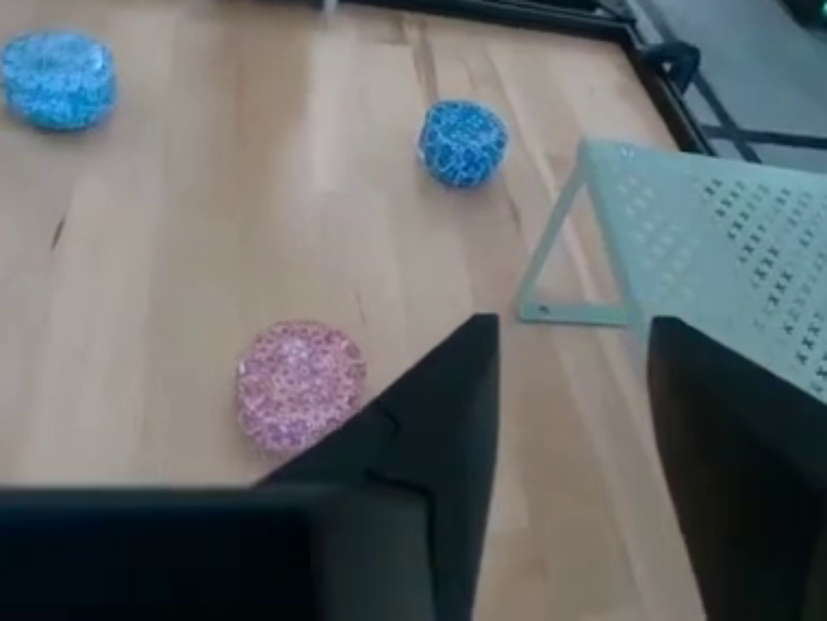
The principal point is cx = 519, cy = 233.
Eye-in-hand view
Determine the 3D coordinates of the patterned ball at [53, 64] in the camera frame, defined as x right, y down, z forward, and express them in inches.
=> (-11.1, -3.8, 16.7)
